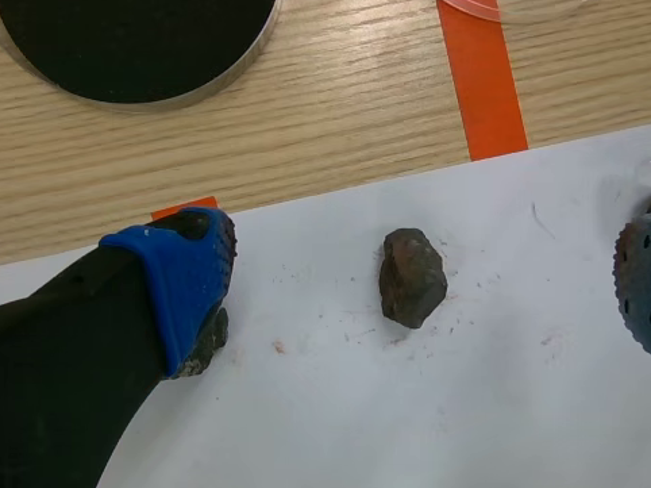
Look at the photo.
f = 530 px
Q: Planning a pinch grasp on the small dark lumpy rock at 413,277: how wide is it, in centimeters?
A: 2.1 cm
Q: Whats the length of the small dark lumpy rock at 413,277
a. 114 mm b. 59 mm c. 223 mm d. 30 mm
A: d.
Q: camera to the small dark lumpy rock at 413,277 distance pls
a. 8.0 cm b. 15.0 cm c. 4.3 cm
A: b.
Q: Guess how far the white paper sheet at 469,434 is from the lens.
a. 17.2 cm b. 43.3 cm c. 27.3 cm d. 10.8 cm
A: a.
